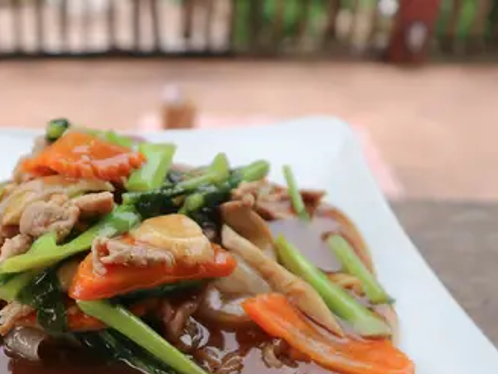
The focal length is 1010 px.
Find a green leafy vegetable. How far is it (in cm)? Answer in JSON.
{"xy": [75, 245], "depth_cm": 28.7}
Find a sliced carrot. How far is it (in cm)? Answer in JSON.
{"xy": [330, 344], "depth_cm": 29.3}
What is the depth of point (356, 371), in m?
0.280
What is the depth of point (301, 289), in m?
0.299
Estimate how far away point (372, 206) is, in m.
0.343
